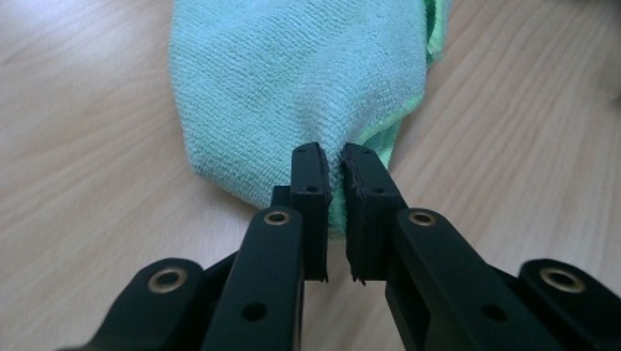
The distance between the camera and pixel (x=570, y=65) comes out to 18.9 centimetres.
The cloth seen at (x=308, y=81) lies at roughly 12.1 centimetres from the camera.
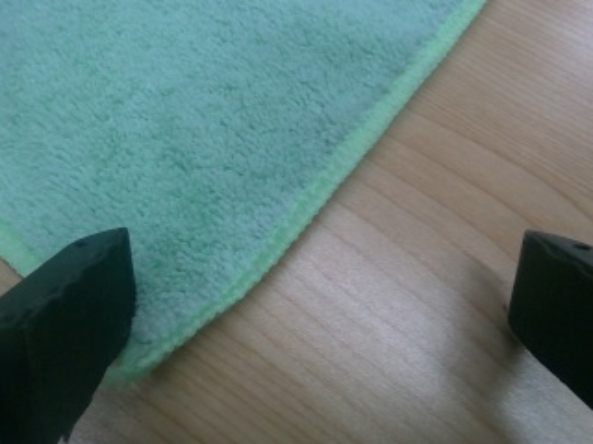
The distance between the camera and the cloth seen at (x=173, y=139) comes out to 10.1 centimetres.
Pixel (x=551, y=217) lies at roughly 11.1 centimetres from the camera.
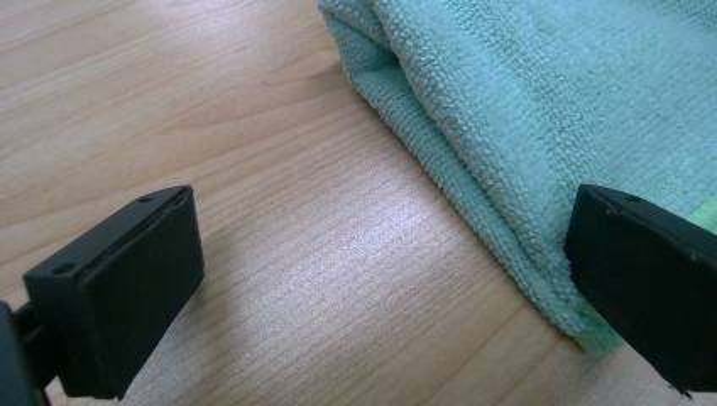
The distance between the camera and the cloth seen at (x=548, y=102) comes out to 9.4 centimetres.
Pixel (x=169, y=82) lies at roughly 12.4 centimetres from the camera.
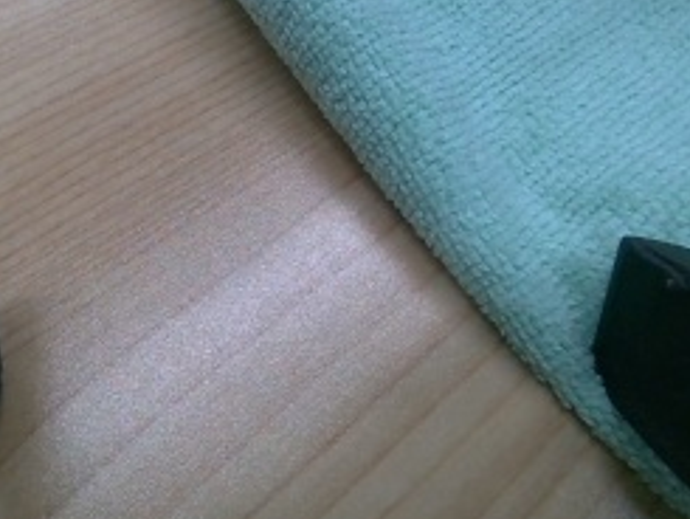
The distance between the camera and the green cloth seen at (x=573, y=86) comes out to 11.1 centimetres.
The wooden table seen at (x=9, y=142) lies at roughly 10.4 centimetres from the camera.
